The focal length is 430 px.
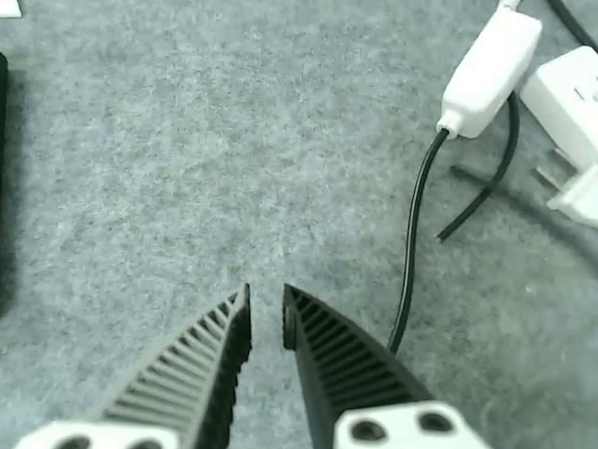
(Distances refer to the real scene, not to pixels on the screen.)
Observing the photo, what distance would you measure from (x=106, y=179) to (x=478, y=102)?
0.160 metres

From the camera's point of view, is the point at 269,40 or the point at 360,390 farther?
the point at 269,40

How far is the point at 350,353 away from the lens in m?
0.097

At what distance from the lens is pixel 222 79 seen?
0.665 feet

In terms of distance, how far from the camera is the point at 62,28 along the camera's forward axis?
0.216m

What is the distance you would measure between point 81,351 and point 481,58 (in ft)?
0.637

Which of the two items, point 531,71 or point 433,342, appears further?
point 531,71

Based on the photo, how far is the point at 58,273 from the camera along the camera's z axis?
0.178 m

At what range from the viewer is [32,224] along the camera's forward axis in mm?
186

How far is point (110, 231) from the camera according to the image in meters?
0.183

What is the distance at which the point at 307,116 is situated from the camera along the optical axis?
0.197m

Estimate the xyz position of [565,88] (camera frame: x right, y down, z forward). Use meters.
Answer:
(0.106, -0.054, 0.174)

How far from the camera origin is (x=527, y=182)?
0.182m

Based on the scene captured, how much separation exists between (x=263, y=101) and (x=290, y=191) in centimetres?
4.7

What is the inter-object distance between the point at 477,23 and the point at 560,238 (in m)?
0.110

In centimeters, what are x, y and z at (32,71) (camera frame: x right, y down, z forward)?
(-13.2, -7.6, 21.0)

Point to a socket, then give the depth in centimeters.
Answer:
[572,93], 17.3 centimeters

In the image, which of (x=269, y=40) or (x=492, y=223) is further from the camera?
(x=269, y=40)

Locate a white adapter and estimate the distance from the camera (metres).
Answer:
(490,59), 0.169 metres
